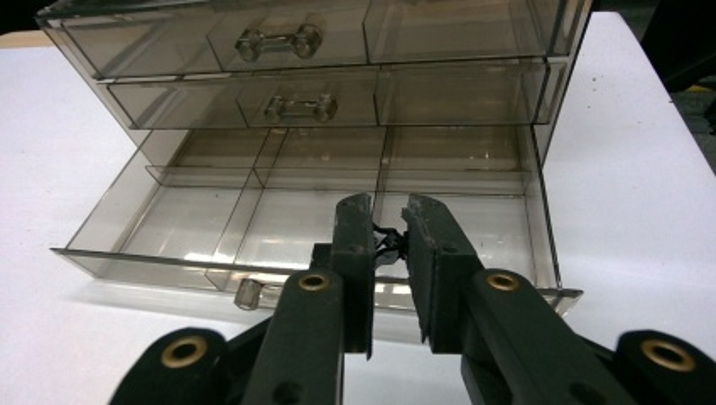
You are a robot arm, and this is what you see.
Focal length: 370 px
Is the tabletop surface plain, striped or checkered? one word Plain
In this picture, how far from the camera is point (715, 132)? No need to be exact. around 98 centimeters
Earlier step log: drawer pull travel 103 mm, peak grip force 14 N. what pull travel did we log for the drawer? 103 mm
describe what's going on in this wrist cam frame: A black two-finger gripper is reaching toward a see-through, smoky plastic drawer unit on a white surface. The bottom drawer is pulled out and looks empty, while the two drawers above it are shut. A small dark object is visible between the gripper fingers.
Checking: how far is the drawer near (195, 223) from my camera right now? No need to be exact. around 21 centimeters
Which object has the greater depth, point (144, 189) or point (367, 279)? point (144, 189)
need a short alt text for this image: Robot gripper over an open clear drawer
